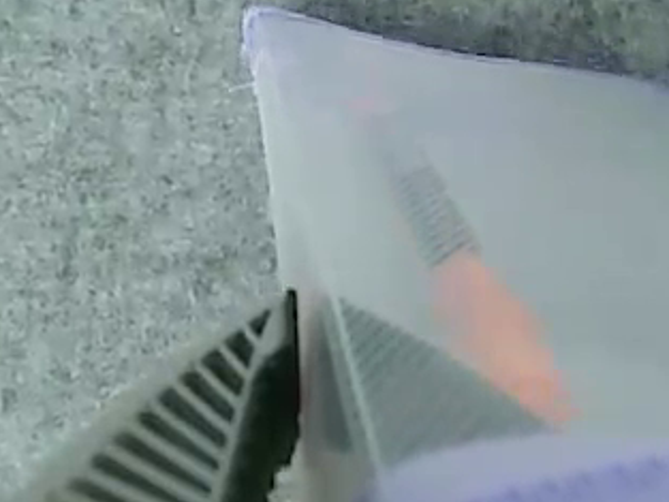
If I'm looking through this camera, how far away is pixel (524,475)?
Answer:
approx. 9.8 centimetres
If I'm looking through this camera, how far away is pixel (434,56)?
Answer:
approx. 27.3 centimetres
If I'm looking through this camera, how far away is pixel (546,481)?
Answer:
approx. 9.7 centimetres
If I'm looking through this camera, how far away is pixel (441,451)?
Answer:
approx. 10.4 centimetres
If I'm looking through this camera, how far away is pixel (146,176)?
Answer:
approx. 29.1 centimetres
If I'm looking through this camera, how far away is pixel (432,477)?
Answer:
approx. 10.0 centimetres
